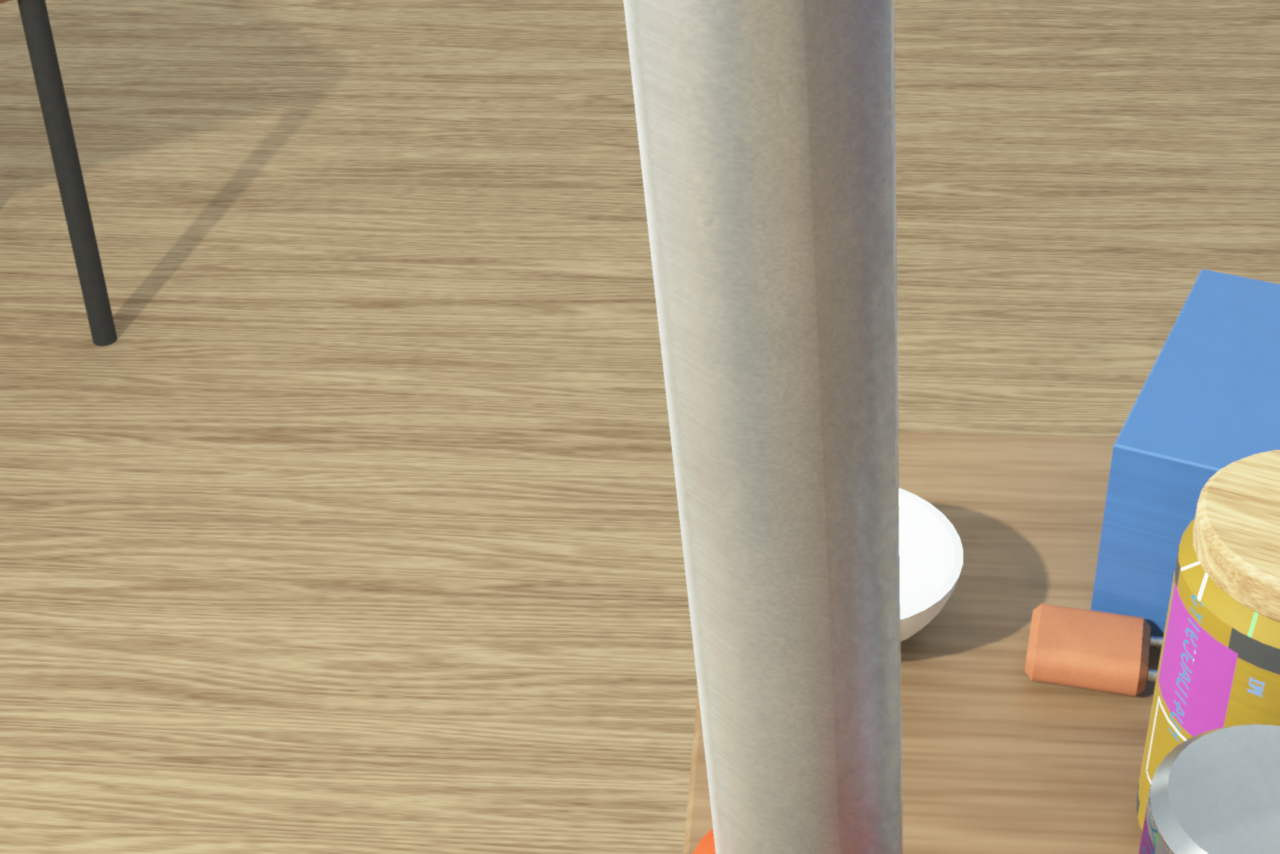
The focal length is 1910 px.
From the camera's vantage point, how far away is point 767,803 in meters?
0.419

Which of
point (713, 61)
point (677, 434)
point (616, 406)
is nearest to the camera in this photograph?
point (713, 61)

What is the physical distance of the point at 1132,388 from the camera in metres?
2.097

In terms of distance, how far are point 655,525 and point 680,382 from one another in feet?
5.133

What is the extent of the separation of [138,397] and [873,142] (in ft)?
6.270

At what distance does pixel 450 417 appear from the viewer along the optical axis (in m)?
2.086

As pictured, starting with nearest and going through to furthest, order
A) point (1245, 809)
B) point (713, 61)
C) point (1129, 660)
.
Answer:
point (713, 61) → point (1245, 809) → point (1129, 660)

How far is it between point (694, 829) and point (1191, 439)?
226mm

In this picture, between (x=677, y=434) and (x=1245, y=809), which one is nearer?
(x=677, y=434)

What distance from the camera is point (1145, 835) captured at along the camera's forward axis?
500mm

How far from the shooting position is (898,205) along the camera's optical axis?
96.89 inches

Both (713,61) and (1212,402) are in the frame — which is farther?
(1212,402)

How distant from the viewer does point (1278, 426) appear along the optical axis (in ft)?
2.262

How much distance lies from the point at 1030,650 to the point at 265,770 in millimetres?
1074

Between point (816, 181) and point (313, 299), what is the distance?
6.674ft

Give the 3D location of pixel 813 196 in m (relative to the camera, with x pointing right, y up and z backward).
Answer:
(0.029, 0.038, -0.318)

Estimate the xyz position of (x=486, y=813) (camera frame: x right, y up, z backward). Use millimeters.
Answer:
(-128, -324, -1596)

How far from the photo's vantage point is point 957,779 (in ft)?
2.189

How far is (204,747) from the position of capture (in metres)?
1.670

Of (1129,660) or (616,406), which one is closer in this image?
(1129,660)

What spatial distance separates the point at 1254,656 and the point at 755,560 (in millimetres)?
246

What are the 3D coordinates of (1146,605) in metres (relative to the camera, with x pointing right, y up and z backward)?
(0.190, -0.067, -0.714)

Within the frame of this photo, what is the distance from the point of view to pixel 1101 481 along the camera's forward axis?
2.655 feet
